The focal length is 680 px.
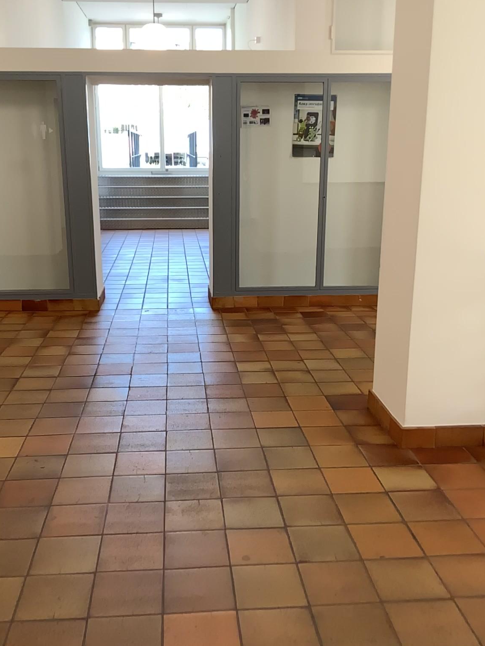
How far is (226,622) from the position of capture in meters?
2.27

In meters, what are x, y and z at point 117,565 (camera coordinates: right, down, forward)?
(-0.47, 0.91, 2.55)

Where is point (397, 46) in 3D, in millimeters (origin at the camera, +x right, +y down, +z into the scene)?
(774, -1377, 3364)

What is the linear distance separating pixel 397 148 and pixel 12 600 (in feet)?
8.54

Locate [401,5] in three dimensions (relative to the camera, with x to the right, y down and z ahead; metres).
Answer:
(0.79, -1.58, 3.34)

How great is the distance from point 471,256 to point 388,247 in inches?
16.6

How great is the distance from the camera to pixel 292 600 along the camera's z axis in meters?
2.39

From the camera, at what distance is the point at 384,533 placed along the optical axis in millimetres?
2795

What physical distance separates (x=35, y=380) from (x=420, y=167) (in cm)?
273

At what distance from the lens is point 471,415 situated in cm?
362

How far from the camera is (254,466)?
334 centimetres

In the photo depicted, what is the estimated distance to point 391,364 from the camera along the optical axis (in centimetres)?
374

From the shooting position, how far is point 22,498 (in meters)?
3.00

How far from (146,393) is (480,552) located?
2224mm

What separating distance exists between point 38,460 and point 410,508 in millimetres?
1790

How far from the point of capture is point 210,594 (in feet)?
7.91

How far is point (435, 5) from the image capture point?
304cm

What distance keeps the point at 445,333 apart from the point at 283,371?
4.74 feet
